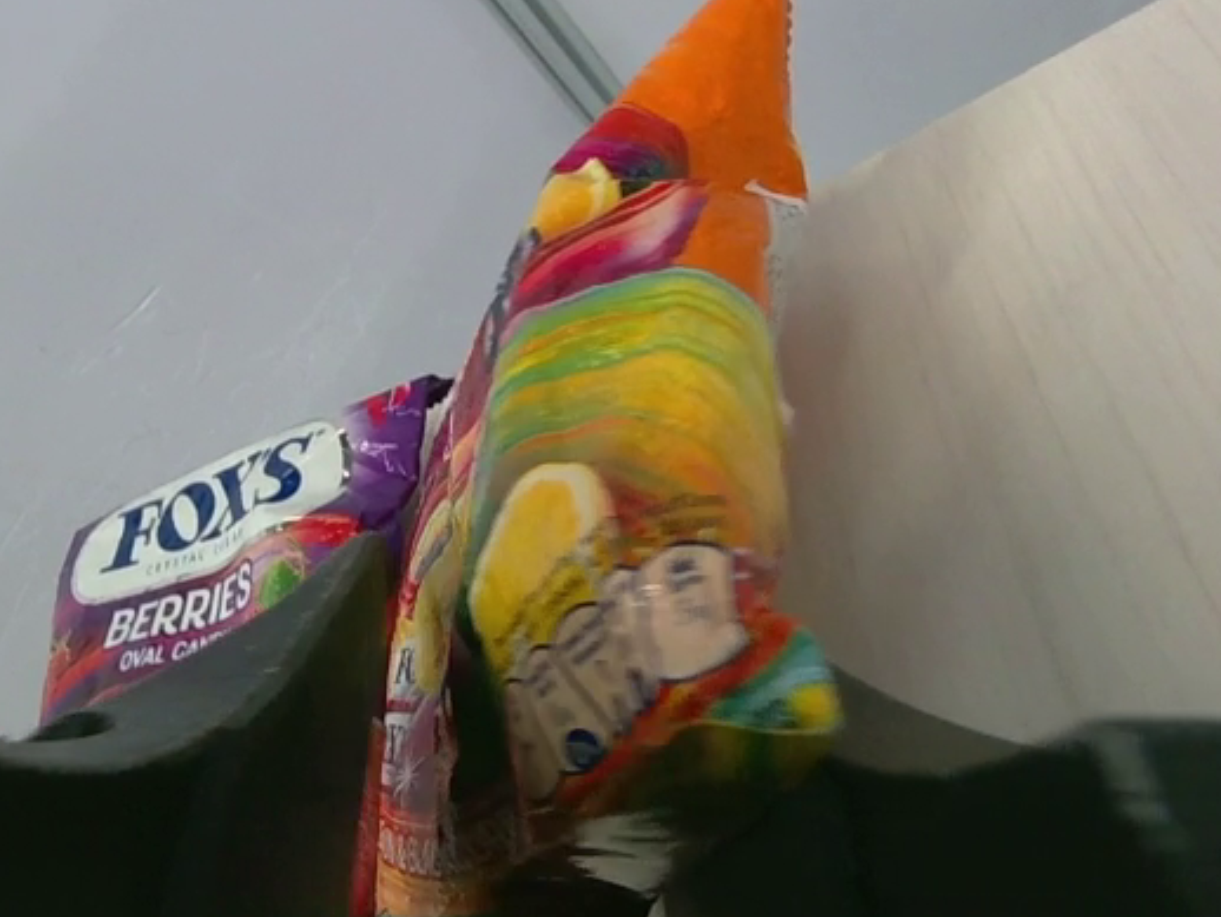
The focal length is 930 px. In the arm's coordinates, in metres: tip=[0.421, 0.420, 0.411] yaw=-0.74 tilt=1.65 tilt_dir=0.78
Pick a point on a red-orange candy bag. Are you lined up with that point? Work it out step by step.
Red-orange candy bag: at (630, 467)
Going straight down, the gripper lands at: (639, 657)
Gap right in the picture ≈ 0.043 m
Gap up in the picture ≈ -0.031 m (measured in the arm's xy plane; from this camera angle, the point appears above the landing spot)
Picture right, in the arm's axes = (cos(yaw), sin(yaw)) = (cos(-0.74), sin(-0.74)) = (0.738, -0.674)
Picture up, in the arm's axes = (-sin(yaw), cos(yaw)) = (0.674, 0.738)
Move = gap right × picture right + gap up × picture up = 0.043 × (0.738, -0.674) + (-0.031) × (0.674, 0.738) = (0.011, -0.052) m
Target = tip + move = (0.421, 0.420) + (0.011, -0.052) = (0.432, 0.368) m
Distance to move = √(0.011² + (-0.052)²) = 0.053 m
Lined up (within 0.02 m)? 0.053 ≥ 0.02, so no
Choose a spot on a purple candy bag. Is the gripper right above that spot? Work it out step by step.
Purple candy bag: at (218, 526)
Going straight down, the gripper lands at: (639, 657)
Gap right in the picture ≈ -0.092 m
Gap up in the picture ≈ 0.054 m
Picture right, in the arm's axes = (cos(yaw), sin(yaw)) = (cos(-0.74), sin(-0.74)) = (0.738, -0.674)
Picture up, in the arm's axes = (-sin(yaw), cos(yaw)) = (0.674, 0.738)
Move = gap right × picture right + gap up × picture up = -0.092 × (0.738, -0.674) + 0.054 × (0.674, 0.738) = (-0.031, 0.102) m
Target = tip + move = (0.421, 0.420) + (-0.031, 0.102) = (0.390, 0.522) m
Distance to move = √((-0.031)² + 0.102²) = 0.107 m
Lined up (within 0.02 m)? 0.107 ≥ 0.02, so no
